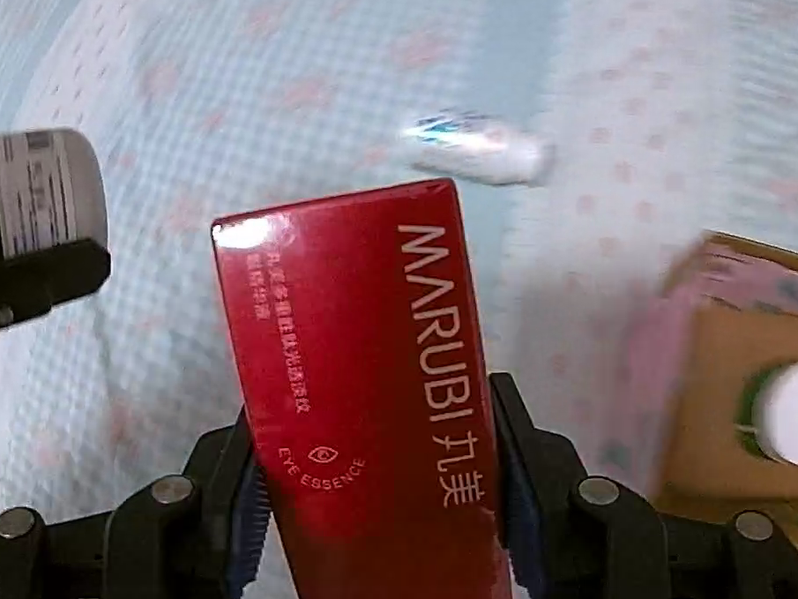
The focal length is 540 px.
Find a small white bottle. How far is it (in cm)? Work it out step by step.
Location: (482, 151)
Edge pixels: (399, 133), (550, 164)
Size in pixels = √((550 − 399)² + (164 − 133)²) = 154 px
True size ≈ 12.1 cm
Distance from the camera = focal length × true size ÷ size in pixels = 540 × 12.1 ÷ 154 = 42.4 cm
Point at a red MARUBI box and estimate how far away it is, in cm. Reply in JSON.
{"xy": [372, 424], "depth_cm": 8.8}
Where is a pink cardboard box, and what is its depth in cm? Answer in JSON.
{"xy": [736, 383], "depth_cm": 31.3}
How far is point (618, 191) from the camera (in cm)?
38.0
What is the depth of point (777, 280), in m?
0.279
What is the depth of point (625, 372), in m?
0.347
